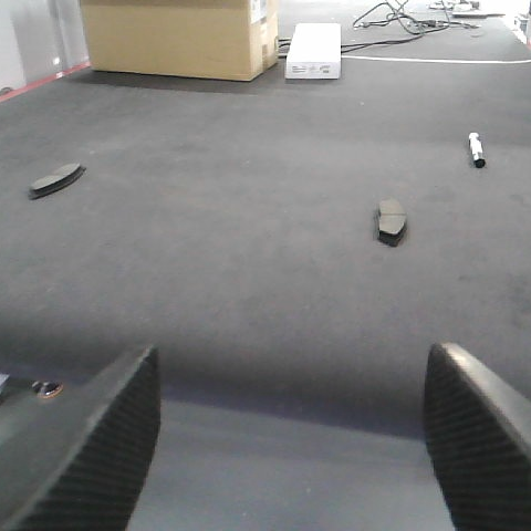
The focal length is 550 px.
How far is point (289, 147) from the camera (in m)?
0.974
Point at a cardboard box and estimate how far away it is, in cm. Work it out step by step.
Position in the image: (176, 33)
Opposite edges: (86, 40), (277, 40)
Span in pixels = 277 - 86 = 191 px
Actual span ≈ 49.8 cm
Distance from the camera = focal length · actual span / span in pixels = 550 · 49.8 / 191 = 143.4 cm
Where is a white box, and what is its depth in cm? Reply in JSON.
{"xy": [313, 50], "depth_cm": 148.6}
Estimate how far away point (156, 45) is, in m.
1.394
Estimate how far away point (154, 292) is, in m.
0.590
